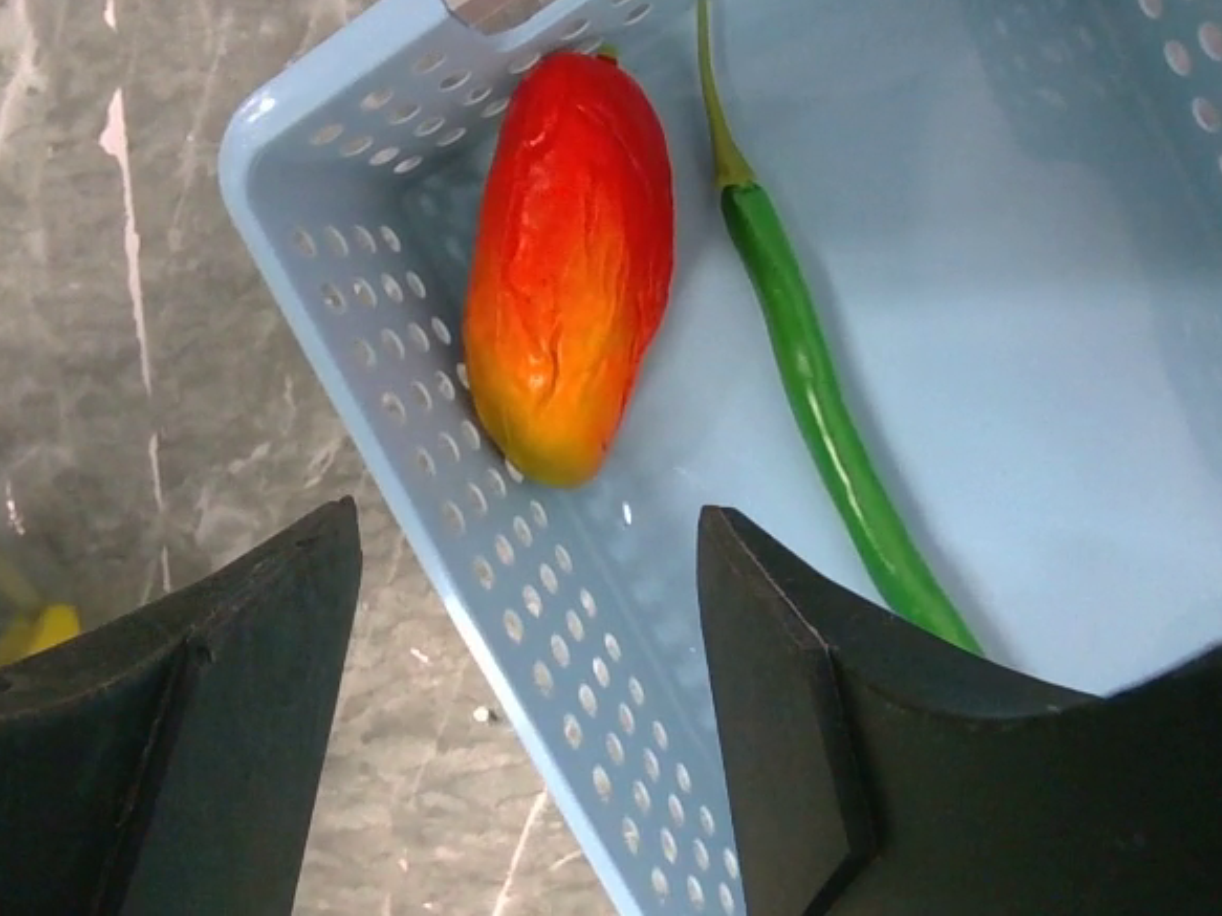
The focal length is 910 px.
The width across the red-orange oval toy fruit at pixel (569, 292) works out to 50 mm.
At its longest, the red-orange oval toy fruit at pixel (569, 292) measures roughly 110 mm.
Going straight from the red-orange oval toy fruit at pixel (569, 292) to the light-blue basket at pixel (1080, 110) covers 143 mm.
